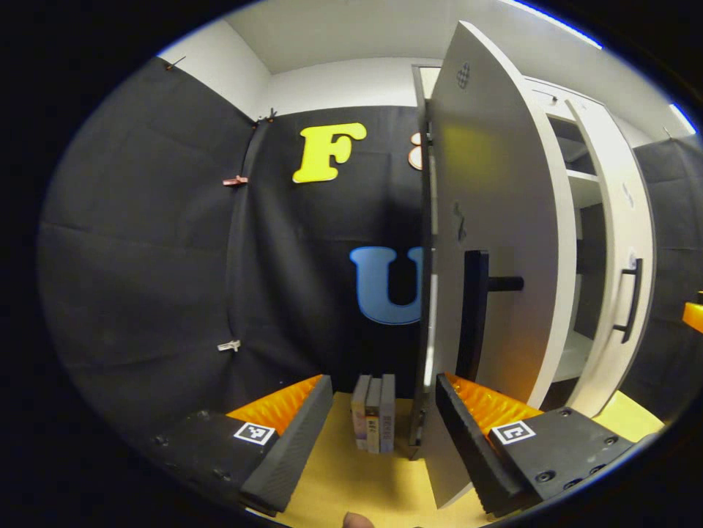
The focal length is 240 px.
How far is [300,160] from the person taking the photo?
0.888 meters

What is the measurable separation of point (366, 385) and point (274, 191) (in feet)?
2.816

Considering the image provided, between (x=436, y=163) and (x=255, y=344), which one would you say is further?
(x=255, y=344)

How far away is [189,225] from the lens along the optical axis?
26.08 inches

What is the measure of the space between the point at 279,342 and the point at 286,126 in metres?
1.092

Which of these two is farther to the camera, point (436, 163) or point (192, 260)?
point (192, 260)

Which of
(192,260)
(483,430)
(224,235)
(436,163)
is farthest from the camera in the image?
(224,235)

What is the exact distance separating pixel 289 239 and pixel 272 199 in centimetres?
21.0

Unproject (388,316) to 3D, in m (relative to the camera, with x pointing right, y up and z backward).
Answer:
(0.133, -0.219, -0.833)

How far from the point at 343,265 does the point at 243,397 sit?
0.801 m

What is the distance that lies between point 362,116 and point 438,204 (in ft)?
2.788

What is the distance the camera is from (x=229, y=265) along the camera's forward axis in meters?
0.848

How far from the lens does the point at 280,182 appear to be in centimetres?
89.0

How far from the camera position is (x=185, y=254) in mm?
654

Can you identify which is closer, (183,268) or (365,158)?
(183,268)

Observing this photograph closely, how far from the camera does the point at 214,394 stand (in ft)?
2.173

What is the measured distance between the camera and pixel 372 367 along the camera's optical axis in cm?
84.5

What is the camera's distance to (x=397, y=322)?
0.825 m

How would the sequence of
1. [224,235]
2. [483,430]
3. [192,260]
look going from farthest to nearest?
[224,235], [192,260], [483,430]

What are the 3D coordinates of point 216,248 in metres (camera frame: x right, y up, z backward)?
(-0.521, 0.066, -0.791)

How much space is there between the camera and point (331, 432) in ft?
1.960

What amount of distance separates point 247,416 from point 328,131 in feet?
3.594

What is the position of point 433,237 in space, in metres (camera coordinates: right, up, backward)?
(0.124, 0.046, -0.342)
